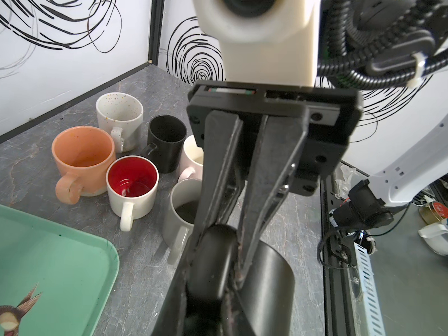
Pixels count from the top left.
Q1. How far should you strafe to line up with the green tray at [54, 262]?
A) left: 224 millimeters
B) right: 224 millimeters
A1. A)

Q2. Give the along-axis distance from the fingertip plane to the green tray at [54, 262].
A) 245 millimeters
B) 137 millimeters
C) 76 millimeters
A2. B)

